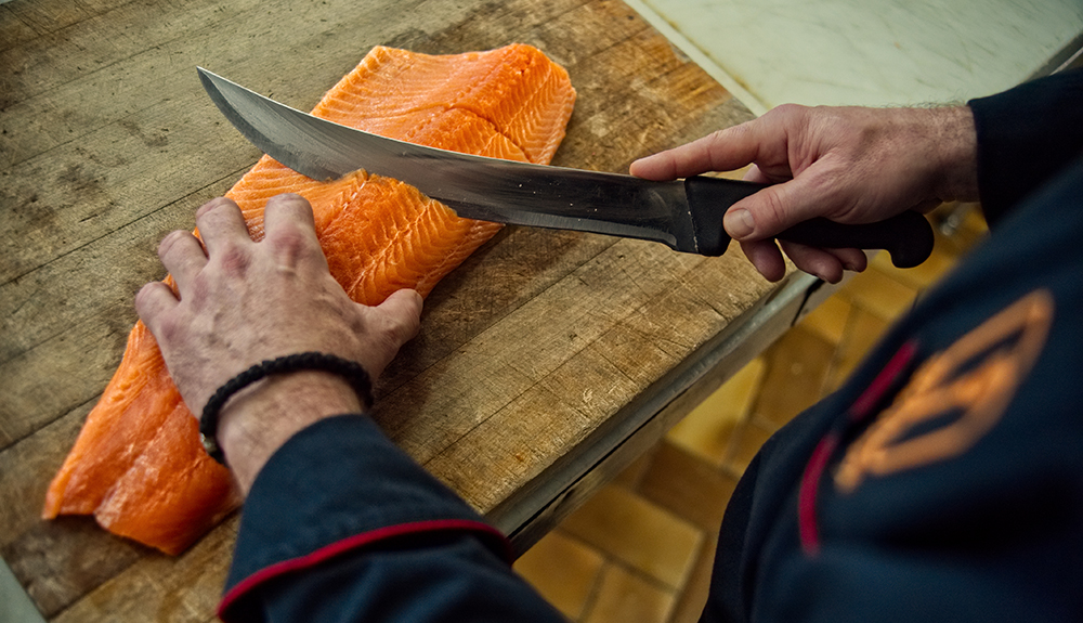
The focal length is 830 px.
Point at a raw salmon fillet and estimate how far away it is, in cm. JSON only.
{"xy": [359, 248], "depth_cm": 44.4}
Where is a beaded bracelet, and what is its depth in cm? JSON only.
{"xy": [279, 367], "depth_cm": 35.2}
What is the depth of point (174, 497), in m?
0.387
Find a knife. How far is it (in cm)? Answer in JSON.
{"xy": [539, 186], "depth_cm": 44.4}
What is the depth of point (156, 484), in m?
0.388
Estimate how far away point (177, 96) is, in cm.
52.4
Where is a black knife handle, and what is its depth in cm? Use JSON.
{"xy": [810, 231], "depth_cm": 43.5}
